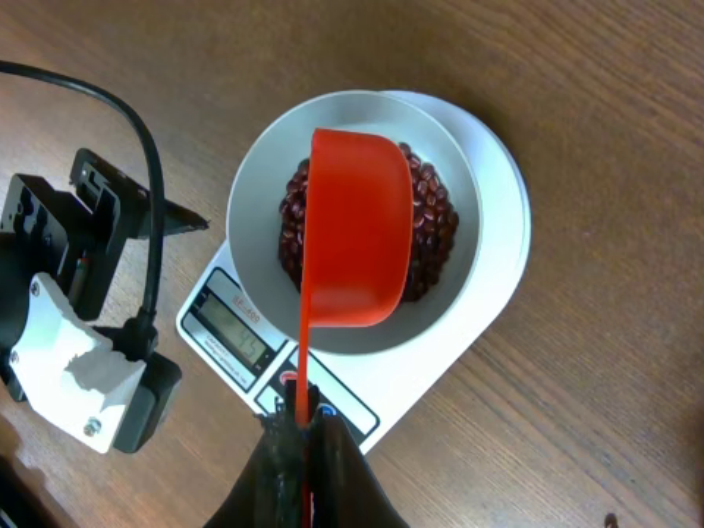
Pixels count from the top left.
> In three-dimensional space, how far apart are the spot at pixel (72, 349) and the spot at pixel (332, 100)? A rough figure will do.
159 millimetres.
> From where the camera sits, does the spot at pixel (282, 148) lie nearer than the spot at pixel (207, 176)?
Yes.
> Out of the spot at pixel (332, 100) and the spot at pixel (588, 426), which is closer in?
The spot at pixel (332, 100).
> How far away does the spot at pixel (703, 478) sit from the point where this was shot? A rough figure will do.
261 millimetres.
